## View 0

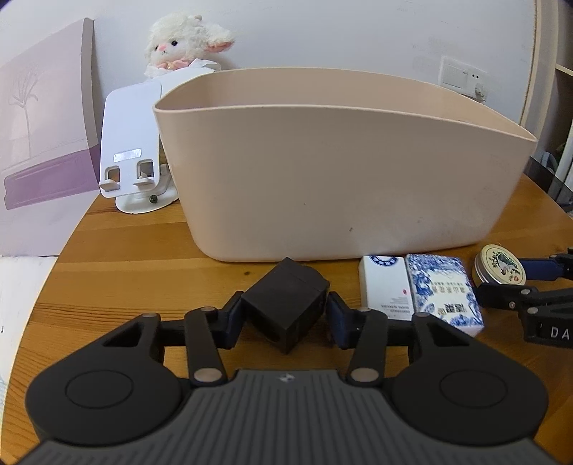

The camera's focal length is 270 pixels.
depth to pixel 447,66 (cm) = 47.0
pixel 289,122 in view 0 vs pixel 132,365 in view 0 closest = pixel 132,365 in view 0
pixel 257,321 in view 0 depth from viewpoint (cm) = 13.4
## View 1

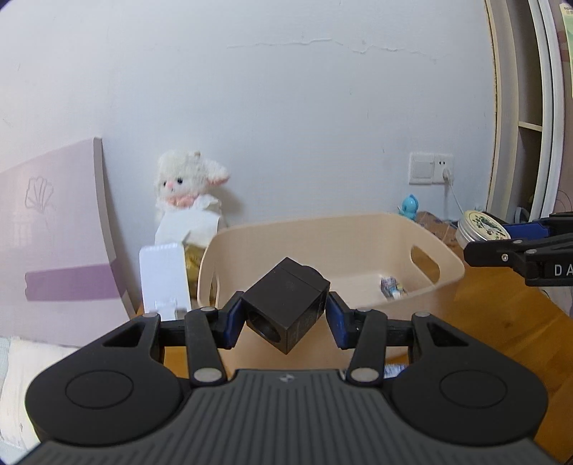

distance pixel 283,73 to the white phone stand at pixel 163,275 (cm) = 48.8
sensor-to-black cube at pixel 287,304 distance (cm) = 12.9
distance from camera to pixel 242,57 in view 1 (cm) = 49.4
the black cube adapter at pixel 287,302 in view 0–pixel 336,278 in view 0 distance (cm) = 7.0
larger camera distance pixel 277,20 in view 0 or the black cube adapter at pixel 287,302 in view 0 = pixel 277,20 in view 0
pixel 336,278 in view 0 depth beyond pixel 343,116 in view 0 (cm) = 7.8
